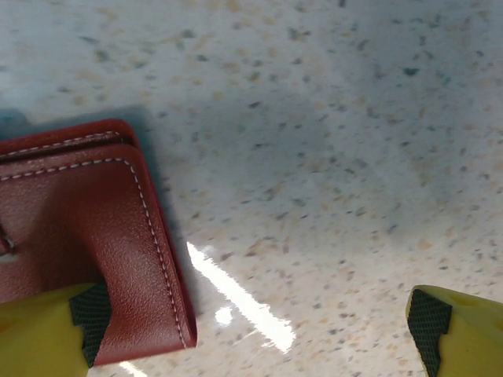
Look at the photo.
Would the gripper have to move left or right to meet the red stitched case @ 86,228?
left

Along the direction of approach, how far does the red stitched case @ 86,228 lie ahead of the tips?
7 millimetres

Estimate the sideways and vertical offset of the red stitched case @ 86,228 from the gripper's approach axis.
50 millimetres left, 21 millimetres up

